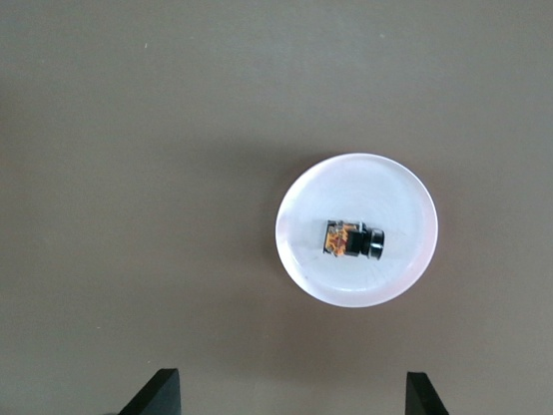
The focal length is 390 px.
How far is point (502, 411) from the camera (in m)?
0.552
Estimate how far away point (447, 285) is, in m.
0.483
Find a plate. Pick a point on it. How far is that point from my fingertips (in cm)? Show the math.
Where the fingertips would meet: at (296, 381), depth ≈ 16.4 cm
Plate: at (366, 189), depth ≈ 43.7 cm
Ahead = object depth - fingertip depth = 43.7 - 16.4 = 27.3 cm
Right of the fingertips ≈ 6.2 cm
Down from the fingertips ≈ -11.8 cm
Total distance = sqrt(ahead^2 + right^2 + down^2) = sqrt(27.3^2 + 6.2^2 + (-11.8)^2) = 30.4 cm
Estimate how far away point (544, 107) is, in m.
0.412
